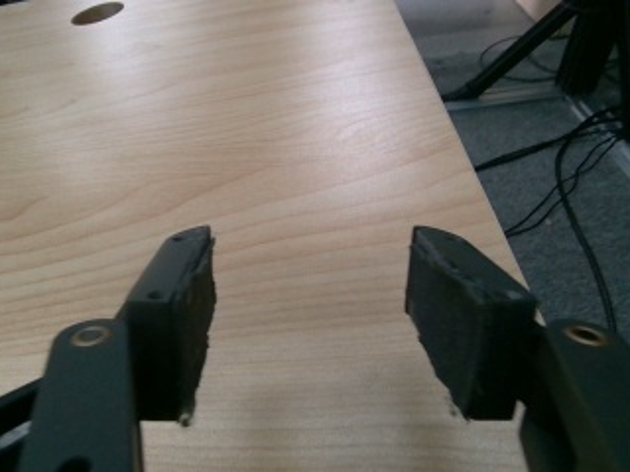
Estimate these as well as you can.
**Report the depth value at the point at (249, 408).
A: 52.5 centimetres
B: 25.6 centimetres
C: 12.4 centimetres**
C: 12.4 centimetres

**Is the point at (501, 256) more in the foreground than the point at (501, 146)?
A: Yes
B: No**
A: Yes

**i need the depth for the point at (595, 408)
A: 12.1 centimetres
B: 5.6 centimetres**
B: 5.6 centimetres

**distance from camera to the point at (126, 30)?
A: 33.9 centimetres
B: 16.0 centimetres**
A: 33.9 centimetres

